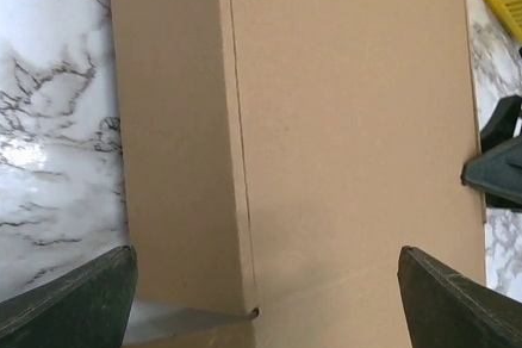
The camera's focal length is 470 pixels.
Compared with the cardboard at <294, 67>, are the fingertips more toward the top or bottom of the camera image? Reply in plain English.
The fingertips are nearer the bottom of the camera image than the cardboard at <294, 67>.
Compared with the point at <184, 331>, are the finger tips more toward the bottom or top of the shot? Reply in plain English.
The finger tips are nearer the top of the shot than the point at <184, 331>.
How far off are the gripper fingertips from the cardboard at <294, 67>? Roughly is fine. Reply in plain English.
The cardboard at <294, 67> lies roughly 8 cm from the fingertips.
